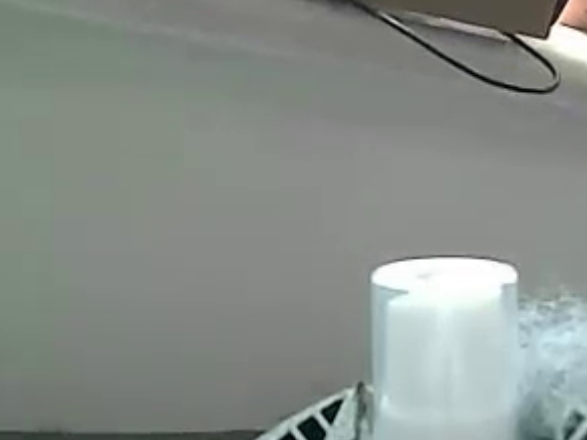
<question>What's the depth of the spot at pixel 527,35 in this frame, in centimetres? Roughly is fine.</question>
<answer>40cm.</answer>
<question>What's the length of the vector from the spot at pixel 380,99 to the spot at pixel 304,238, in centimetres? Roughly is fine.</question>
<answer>Estimated: 9cm.</answer>
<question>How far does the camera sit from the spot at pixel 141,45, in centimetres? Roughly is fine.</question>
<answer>Roughly 42cm from the viewpoint.</answer>
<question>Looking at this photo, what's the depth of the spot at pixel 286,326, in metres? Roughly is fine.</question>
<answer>Estimated at 0.51m.</answer>
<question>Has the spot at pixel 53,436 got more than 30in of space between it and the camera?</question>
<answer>no</answer>
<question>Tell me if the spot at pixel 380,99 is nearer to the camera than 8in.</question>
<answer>no</answer>
